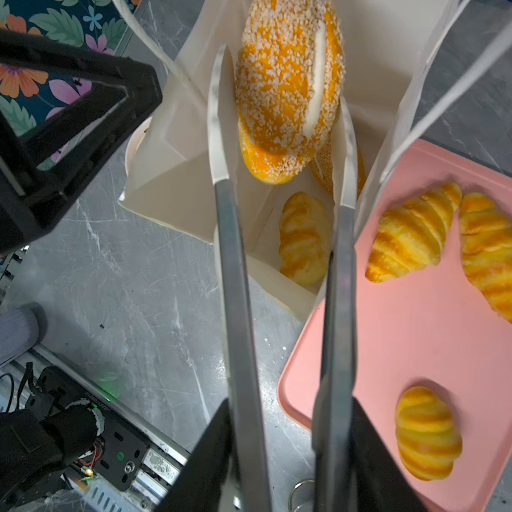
Input: Which image half, left or right, should the arm drop a lid in so it is on the other side from the part of the pink tray at pixel (x=435, y=340)?
Output: Left
Input: Once the photo is flipped left to right, which side of the frame holds the ridged croissant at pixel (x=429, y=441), left or right?
Output: Left
Input: Should the camera swing right or left to bring the ridged croissant toward the centre of the view?
Output: Right
